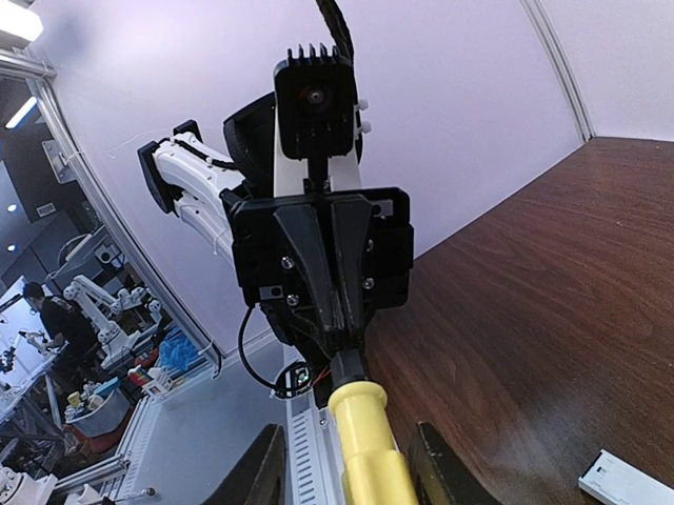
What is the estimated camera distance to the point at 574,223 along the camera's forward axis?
467mm

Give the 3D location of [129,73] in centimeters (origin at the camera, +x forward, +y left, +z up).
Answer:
(53.6, 40.3, 33.5)

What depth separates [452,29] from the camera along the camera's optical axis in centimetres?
61.5

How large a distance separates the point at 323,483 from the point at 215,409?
309 mm

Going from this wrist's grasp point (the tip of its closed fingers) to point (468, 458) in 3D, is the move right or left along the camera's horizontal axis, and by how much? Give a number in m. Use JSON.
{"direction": "right", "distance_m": 0.111}

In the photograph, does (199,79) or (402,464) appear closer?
(402,464)

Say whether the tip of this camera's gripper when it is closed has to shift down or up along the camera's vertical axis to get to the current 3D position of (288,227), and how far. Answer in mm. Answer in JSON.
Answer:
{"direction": "up", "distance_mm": 65}

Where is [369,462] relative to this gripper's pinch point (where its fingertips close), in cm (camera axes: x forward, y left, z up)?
(-1.3, -0.5, 0.1)

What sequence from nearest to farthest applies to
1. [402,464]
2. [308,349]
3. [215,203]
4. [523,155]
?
[402,464]
[215,203]
[308,349]
[523,155]

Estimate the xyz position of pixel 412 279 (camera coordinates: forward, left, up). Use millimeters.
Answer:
(605, -120, -50)

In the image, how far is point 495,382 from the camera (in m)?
0.328

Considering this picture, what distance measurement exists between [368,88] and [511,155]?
343mm

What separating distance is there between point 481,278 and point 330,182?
0.379 m

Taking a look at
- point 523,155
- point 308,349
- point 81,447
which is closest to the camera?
point 308,349

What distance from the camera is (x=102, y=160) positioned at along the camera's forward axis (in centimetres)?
57.0

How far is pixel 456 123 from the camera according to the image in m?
0.665

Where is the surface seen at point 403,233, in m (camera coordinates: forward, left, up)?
(0.202, -0.035, 0.010)

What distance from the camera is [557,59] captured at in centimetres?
65.6

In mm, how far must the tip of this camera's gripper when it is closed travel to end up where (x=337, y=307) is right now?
51

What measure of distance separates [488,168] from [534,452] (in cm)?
59.4

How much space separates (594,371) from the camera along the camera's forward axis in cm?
26.3

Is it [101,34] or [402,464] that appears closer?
[402,464]

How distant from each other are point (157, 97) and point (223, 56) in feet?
0.474

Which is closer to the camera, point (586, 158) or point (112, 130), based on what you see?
point (112, 130)

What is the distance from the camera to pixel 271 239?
7.04 inches

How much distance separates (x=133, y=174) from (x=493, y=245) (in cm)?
66.0

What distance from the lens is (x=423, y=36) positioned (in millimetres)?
609
